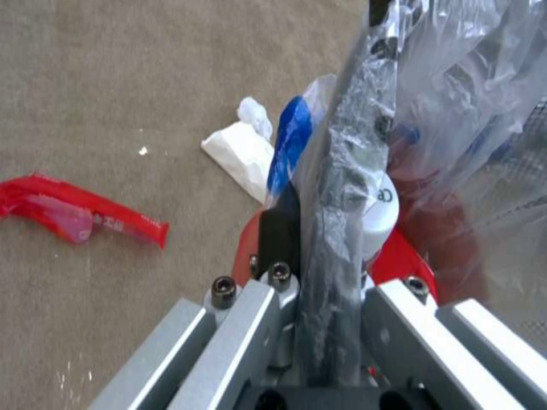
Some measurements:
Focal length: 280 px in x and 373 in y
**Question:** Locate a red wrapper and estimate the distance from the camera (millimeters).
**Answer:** (80, 214), 382 mm

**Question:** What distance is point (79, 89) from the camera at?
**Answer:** 486 mm.

